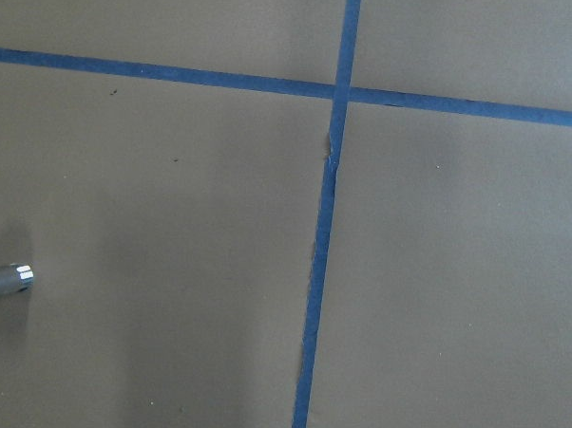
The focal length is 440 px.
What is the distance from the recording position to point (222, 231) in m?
0.313

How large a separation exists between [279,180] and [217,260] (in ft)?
0.238

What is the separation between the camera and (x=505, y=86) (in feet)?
1.001

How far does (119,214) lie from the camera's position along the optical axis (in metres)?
0.315

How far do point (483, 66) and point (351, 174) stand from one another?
11.8 cm

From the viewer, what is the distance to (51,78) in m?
0.314

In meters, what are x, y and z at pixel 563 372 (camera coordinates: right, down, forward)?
(0.196, 0.112, 0.308)

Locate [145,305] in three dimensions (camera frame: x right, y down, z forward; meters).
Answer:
(-0.101, 0.066, 0.316)

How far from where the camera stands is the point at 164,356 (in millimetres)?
316

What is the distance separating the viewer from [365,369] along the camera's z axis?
31.2 centimetres

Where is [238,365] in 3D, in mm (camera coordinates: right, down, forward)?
(-34, 109, 315)

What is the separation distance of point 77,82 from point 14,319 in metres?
0.178

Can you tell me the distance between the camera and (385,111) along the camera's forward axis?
30.8 cm

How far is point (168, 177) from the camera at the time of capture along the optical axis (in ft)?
1.029

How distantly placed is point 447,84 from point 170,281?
239 millimetres

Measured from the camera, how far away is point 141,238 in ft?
1.034

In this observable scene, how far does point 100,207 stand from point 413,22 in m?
0.257

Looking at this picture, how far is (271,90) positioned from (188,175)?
0.275ft
